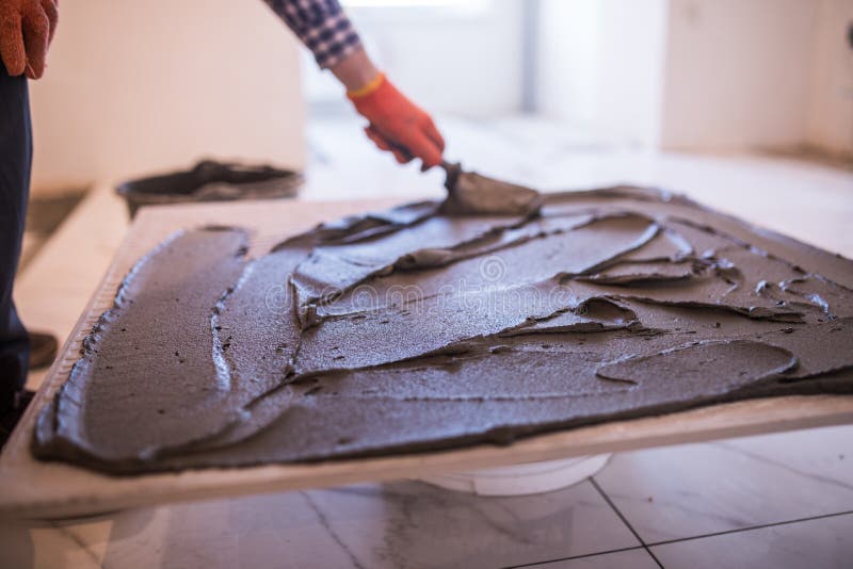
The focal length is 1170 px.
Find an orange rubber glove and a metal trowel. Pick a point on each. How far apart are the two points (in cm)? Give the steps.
Orange rubber glove: at (398, 124), depth ≈ 179.9 cm
Metal trowel: at (482, 193), depth ≈ 186.8 cm
Gap across the image ≈ 16.7 cm
Depth gap = 186.8 - 179.9 = 6.9 cm
Distance = √(gap across the image² + depth gap²) = √(16.7² + 6.9²) = 18.1 cm
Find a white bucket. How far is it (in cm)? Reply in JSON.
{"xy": [524, 477], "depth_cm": 153.5}
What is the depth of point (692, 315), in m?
1.44
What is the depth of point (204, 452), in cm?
120.4
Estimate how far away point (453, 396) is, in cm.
127.5
